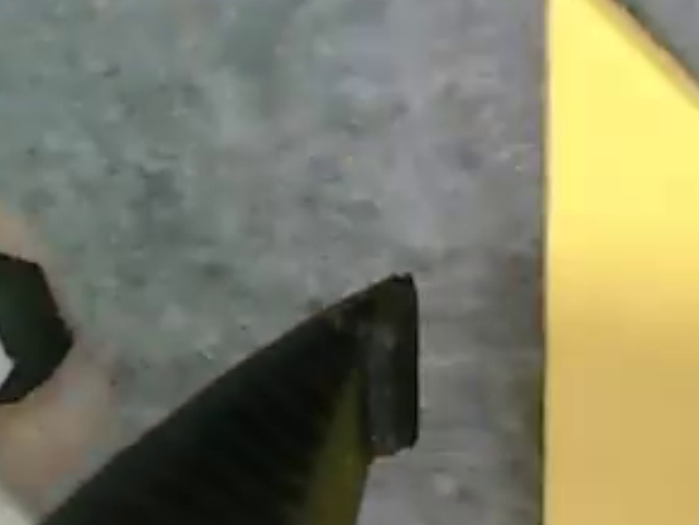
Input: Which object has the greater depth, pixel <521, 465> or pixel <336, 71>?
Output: Pixel <521, 465>
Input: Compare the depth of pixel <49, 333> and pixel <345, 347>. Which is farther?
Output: Pixel <49, 333>
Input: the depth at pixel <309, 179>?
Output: 12.9cm
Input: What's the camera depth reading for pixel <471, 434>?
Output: 14.7cm
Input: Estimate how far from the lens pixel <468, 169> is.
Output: 12.4cm
